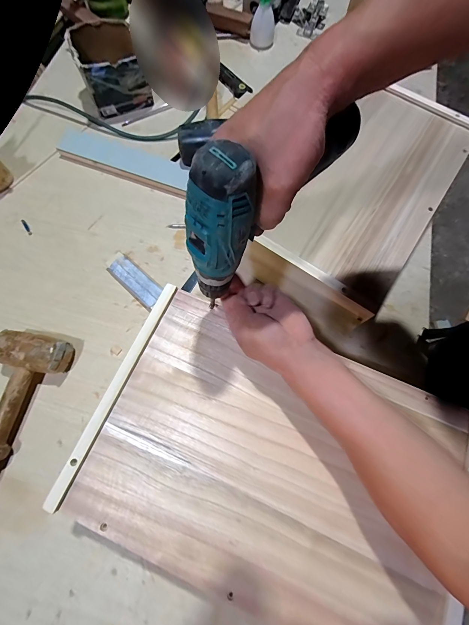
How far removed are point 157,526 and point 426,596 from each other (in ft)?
1.028

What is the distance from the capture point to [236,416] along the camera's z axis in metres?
0.372

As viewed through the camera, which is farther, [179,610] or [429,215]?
[429,215]

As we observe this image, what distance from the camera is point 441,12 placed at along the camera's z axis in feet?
0.573

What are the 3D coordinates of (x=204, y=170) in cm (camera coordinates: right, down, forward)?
(-1.9, -9.1, 18.3)

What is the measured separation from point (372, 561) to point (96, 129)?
0.967 metres

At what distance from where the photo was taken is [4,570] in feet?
1.359

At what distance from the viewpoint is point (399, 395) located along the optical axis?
38.7cm

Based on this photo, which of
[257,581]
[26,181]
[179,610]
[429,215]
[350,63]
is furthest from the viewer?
[26,181]

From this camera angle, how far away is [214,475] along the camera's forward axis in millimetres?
350

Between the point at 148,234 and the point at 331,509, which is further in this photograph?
the point at 148,234

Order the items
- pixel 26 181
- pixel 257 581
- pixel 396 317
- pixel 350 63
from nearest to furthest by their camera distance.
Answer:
pixel 350 63, pixel 257 581, pixel 396 317, pixel 26 181

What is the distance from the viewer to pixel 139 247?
23.03 inches

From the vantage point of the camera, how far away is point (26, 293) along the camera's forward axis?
55.6 cm

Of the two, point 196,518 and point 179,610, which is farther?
point 179,610

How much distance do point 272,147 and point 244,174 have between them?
0.035 metres

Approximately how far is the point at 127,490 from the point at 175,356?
0.554ft

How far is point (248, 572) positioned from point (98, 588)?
0.241 m

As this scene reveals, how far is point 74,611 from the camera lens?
397mm

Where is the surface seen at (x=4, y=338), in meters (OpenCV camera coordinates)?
(-0.374, 0.043, 0.465)

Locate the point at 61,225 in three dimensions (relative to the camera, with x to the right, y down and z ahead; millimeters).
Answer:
(-370, -187, 612)

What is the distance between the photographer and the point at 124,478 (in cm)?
34.9

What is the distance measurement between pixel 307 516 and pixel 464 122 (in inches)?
29.49
